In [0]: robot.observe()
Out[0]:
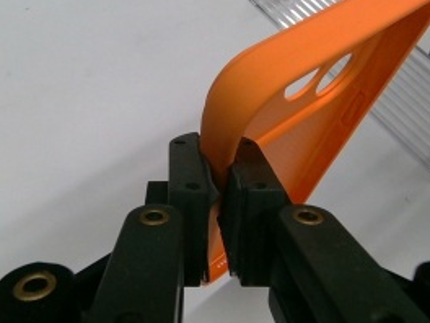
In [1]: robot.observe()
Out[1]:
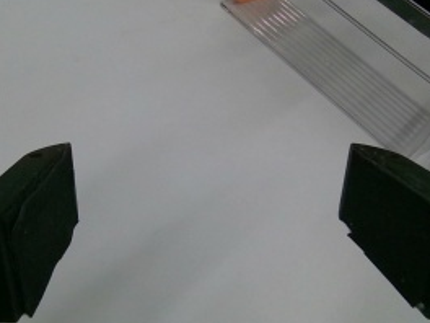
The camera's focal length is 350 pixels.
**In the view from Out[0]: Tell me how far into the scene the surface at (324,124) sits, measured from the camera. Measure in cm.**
The surface at (324,124) is at a depth of 13.8 cm.

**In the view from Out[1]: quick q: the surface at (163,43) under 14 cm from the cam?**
No.

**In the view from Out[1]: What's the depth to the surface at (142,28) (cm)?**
The surface at (142,28) appears at a camera distance of 32.9 cm.

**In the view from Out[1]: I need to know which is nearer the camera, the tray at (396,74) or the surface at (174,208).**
In the comparison between the tray at (396,74) and the surface at (174,208), the closer to the camera is the surface at (174,208).

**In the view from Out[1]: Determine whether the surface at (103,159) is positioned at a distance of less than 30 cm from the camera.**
Yes.

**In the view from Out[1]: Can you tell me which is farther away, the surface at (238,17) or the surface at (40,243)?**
Between the surface at (238,17) and the surface at (40,243), the greater distance from the camera belongs to the surface at (238,17).

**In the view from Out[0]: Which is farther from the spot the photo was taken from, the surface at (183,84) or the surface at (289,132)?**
Of the surface at (183,84) and the surface at (289,132), the one with the larger depth is the surface at (183,84).

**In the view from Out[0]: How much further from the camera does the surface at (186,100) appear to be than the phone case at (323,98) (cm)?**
The depth of the surface at (186,100) exceeds that of the phone case at (323,98) by 16.8 cm.

